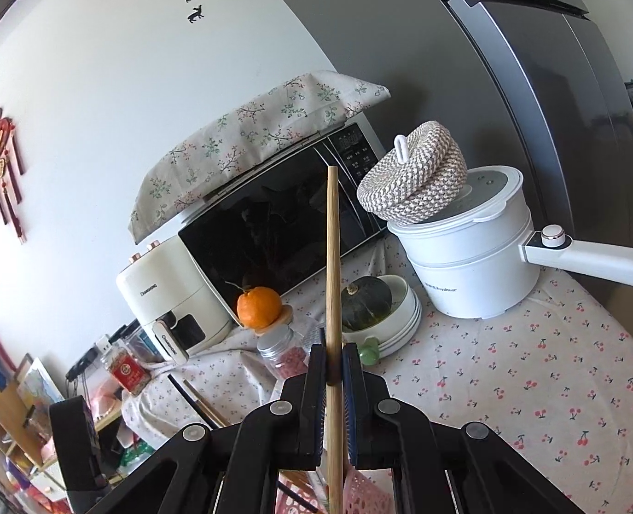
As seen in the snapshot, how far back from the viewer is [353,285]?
469 mm

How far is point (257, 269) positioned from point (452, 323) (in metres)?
0.393

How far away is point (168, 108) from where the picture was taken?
757 mm

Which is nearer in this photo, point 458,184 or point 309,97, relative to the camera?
point 458,184

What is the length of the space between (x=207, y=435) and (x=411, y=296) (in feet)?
1.385

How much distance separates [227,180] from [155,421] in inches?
25.25

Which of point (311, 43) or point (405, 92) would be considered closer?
point (405, 92)

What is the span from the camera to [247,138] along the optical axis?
0.511 meters

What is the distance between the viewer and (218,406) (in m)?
0.609

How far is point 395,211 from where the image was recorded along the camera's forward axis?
357 mm

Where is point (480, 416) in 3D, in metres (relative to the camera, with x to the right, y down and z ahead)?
(0.189, 0.184, 0.251)

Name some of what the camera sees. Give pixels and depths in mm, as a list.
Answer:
- cherry-print cloth (564, 394): 195 mm
- bamboo chopstick (334, 251): 145 mm

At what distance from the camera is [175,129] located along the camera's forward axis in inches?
30.65

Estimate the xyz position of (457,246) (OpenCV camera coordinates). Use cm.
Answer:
(18.0, -1.5, 33.2)

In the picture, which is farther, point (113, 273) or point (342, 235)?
point (113, 273)

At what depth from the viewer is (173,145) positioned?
2.585 feet

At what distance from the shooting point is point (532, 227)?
327 mm

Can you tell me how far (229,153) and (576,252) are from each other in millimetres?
581
